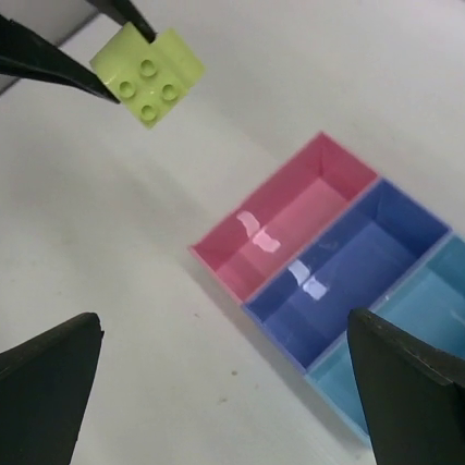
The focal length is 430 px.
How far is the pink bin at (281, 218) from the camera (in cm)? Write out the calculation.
True size: about 17.6 cm
Edge pixels: (215, 276), (352, 155)
Apparent size = sqrt((352 - 215)^2 + (276 - 155)^2) = 183 px
Depth = focal length * true size / apparent size = 430 * 17.6 / 183 = 41.4 cm
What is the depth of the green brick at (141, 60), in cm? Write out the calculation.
True size: about 4.7 cm
Edge pixels: (116, 35), (180, 98)
Apparent size = sqrt((180 - 116)^2 + (98 - 35)^2) = 90 px
Depth = focal length * true size / apparent size = 430 * 4.7 / 90 = 22.5 cm
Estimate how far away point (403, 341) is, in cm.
10.8
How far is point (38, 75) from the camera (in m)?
0.235
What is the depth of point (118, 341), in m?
0.444
